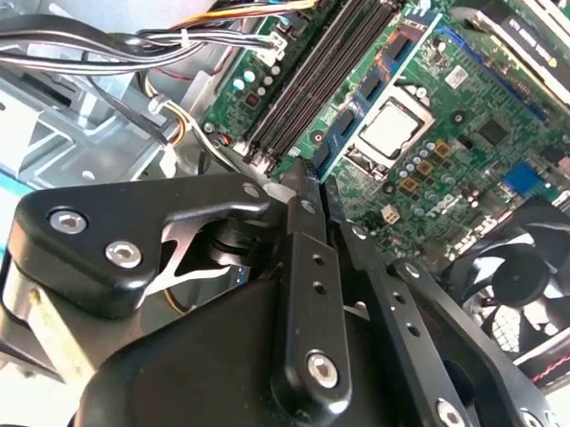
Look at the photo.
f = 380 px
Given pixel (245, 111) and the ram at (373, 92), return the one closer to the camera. The closer one is the ram at (373, 92).
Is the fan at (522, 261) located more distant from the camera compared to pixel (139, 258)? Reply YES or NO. YES
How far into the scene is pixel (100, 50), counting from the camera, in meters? Pixel (100, 50) sits about 0.187m away.
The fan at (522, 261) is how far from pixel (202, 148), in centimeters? They're about 23.7cm apart.
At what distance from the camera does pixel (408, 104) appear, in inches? I'd estimate 10.8in.
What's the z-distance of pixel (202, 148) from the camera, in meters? The depth is 0.296m.
